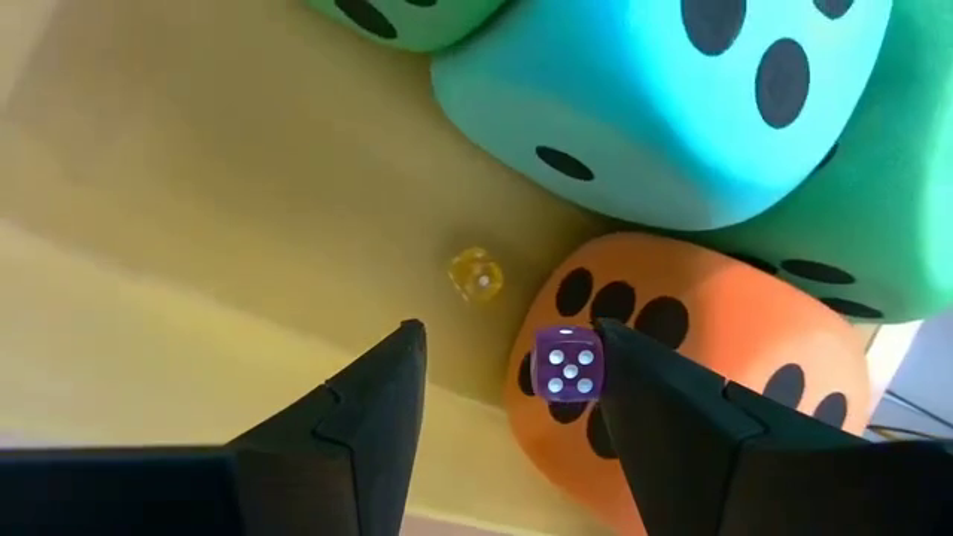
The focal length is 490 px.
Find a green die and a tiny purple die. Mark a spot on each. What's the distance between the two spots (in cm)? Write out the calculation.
Green die: pixel (414, 24), depth ≈ 10.3 cm
Tiny purple die: pixel (568, 364), depth ≈ 10.0 cm
Gap across the image ≈ 7.8 cm
Depth gap = 10.3 − 10.0 = 0.3 cm
Straight-line distance = √(gap across the image² + depth gap²) = √(7.8² + 0.3²) = 7.8 cm
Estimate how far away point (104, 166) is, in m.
0.12
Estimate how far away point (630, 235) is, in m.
0.15
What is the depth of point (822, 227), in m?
0.12
